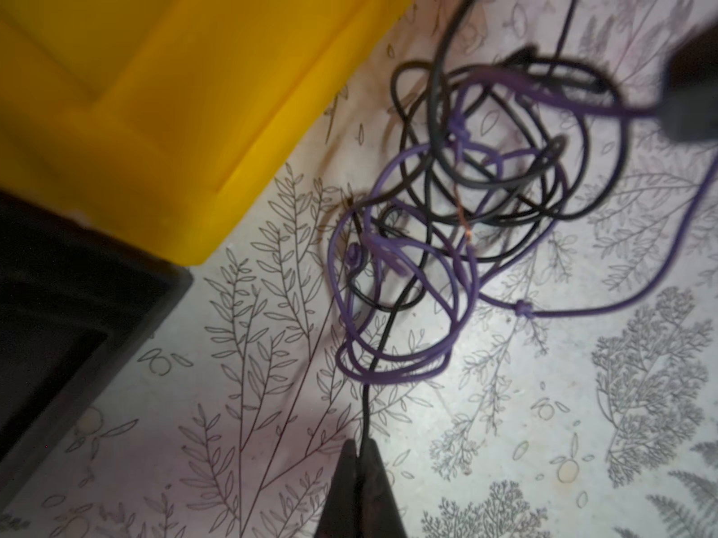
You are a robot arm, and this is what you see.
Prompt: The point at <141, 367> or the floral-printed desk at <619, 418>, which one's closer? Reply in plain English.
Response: The nearer one is the point at <141, 367>.

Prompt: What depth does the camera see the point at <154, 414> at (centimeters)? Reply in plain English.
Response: I'd estimate 9.1 centimetres.

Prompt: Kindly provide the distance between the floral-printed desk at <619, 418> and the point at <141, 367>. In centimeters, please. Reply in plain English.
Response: approx 16.5 centimetres

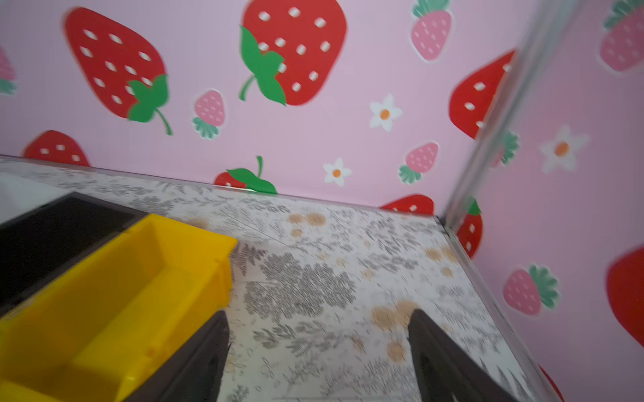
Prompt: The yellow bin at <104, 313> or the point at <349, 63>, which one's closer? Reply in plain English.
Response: The nearer one is the yellow bin at <104, 313>.

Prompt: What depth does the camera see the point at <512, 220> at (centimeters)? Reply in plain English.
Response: I'd estimate 39.3 centimetres.

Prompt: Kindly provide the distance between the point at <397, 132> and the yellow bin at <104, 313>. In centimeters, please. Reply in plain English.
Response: approx 50.0 centimetres

